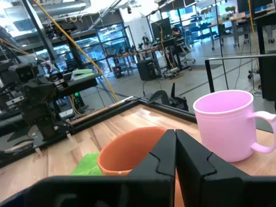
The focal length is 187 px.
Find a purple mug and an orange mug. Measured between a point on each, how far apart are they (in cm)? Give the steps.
Purple mug: pixel (227, 123), depth ≈ 24.3 cm
Orange mug: pixel (129, 152), depth ≈ 24.9 cm
Gap in the image plane ≈ 13.5 cm
Depth gap = 24.9 - 24.3 = 0.6 cm
Distance = √(gap in the image plane² + depth gap²) = √(13.5² + 0.6²) = 13.5 cm
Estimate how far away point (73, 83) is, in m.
1.062
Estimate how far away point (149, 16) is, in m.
4.868
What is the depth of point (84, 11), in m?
4.737
